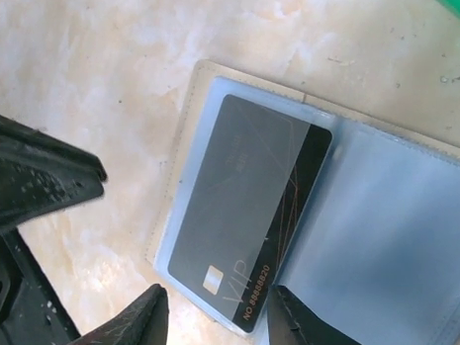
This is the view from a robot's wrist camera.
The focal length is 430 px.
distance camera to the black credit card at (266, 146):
17 cm
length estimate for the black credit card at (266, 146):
8 cm
